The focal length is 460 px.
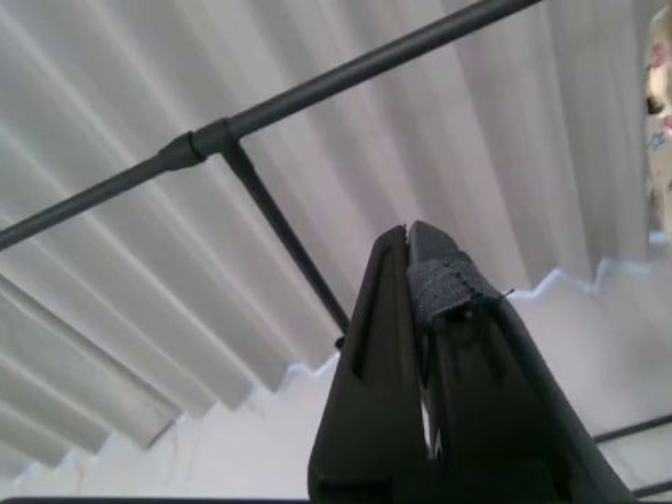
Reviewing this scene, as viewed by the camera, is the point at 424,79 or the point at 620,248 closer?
the point at 424,79

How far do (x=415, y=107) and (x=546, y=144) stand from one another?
1.255 feet

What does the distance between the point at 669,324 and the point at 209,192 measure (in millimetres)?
1351

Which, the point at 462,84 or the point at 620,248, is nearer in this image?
the point at 462,84

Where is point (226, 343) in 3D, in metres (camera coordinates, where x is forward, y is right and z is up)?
(1.565, -0.367, -0.312)

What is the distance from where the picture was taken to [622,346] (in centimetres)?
124.1

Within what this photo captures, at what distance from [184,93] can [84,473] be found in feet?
5.289

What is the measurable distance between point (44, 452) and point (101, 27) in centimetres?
177.0

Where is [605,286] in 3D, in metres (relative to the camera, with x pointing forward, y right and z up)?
(1.394, 0.872, -0.112)

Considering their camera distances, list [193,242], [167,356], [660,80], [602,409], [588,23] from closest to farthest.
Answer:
[660,80] < [588,23] < [602,409] < [193,242] < [167,356]

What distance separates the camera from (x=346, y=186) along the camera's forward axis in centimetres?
125.9

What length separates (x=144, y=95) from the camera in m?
1.060

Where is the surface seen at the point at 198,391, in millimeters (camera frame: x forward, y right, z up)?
(1708, -503, -516)

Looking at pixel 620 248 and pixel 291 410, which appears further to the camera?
pixel 291 410

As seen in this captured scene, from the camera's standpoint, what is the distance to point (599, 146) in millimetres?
1177

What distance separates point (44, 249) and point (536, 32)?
1383 mm

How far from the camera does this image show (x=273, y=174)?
4.035 ft

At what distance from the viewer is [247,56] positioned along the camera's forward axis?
1022 mm

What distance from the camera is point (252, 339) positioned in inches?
63.38

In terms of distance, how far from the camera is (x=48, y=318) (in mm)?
1460

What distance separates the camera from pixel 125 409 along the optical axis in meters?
1.734

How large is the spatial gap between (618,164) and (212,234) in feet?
3.823

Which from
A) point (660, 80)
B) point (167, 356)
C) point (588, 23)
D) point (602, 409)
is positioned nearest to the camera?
point (660, 80)
